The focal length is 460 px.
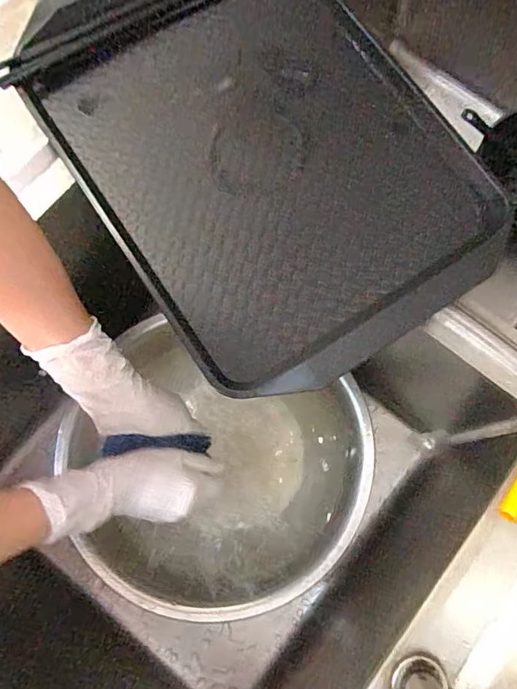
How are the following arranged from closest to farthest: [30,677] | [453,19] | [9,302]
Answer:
[9,302] → [30,677] → [453,19]

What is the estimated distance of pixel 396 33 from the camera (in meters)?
0.755

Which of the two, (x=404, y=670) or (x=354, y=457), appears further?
(x=354, y=457)

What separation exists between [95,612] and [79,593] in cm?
3.1

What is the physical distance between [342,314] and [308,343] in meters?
0.037

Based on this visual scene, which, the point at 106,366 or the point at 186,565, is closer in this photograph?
the point at 106,366

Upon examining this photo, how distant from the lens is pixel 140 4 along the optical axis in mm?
473

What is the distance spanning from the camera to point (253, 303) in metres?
0.401

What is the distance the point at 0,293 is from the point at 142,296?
0.678ft

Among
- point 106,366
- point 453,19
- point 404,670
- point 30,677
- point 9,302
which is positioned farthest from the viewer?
point 453,19

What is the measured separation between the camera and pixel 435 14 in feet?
2.290

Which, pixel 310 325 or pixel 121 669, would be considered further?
pixel 121 669

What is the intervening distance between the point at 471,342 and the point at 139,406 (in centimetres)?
31.1

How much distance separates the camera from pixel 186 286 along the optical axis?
0.408m

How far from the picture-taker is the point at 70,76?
46.1 centimetres

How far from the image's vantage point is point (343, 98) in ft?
1.469

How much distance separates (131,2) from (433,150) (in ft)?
1.040

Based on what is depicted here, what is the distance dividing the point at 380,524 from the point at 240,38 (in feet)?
1.963

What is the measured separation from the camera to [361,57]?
17.86 inches

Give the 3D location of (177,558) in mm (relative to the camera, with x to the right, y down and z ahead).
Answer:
(-95, 255, 544)

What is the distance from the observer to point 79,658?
52.9cm

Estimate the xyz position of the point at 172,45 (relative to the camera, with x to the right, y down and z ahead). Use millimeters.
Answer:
(-80, -286, 477)

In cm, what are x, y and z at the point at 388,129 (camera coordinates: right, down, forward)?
(12.1, -19.5, 42.9)
